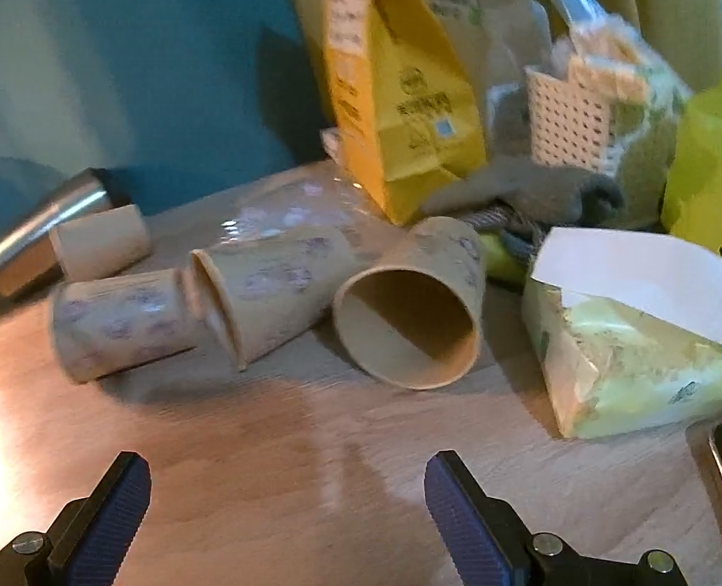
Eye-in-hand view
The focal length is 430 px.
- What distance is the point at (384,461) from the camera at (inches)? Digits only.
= 7.6
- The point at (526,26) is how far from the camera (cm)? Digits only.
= 30.0
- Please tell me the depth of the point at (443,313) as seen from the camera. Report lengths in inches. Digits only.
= 10.0
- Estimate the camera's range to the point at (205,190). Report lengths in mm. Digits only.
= 481
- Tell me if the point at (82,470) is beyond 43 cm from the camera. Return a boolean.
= false
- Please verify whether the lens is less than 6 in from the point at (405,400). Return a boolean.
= false
